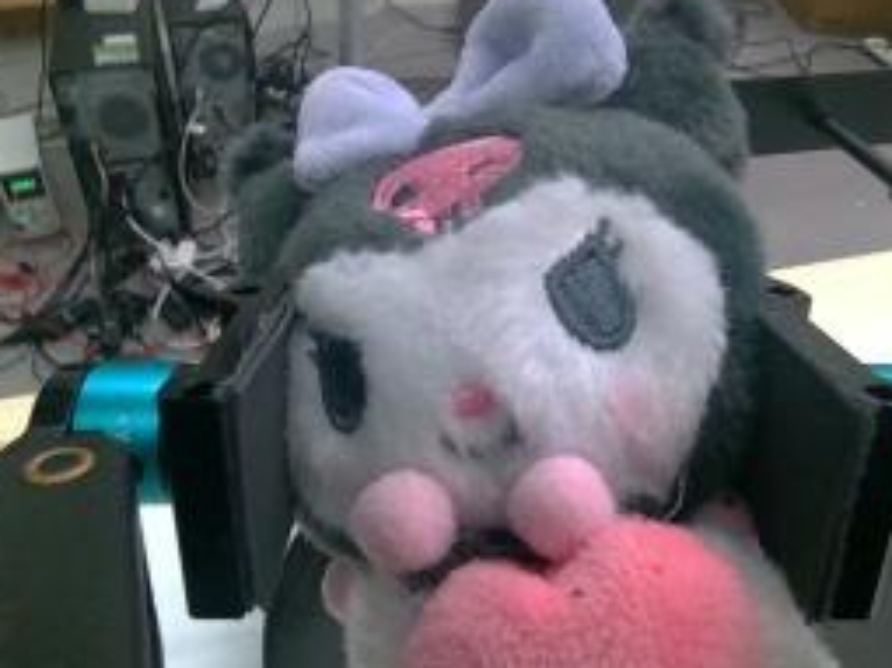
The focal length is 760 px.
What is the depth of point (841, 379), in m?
0.079
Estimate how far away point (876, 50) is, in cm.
226.8
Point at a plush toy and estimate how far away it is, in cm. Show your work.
Position in the image: (505, 232)
Opposite edges: (290, 443), (751, 341)
Size in the image = sqrt((751 - 290)^2 + (443 - 341)^2) = 472 px
Real size ≈ 5.6 cm
Depth = focal length * real size / size in the image = 760 * 5.6 / 472 = 9.0 cm
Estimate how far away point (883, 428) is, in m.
0.073
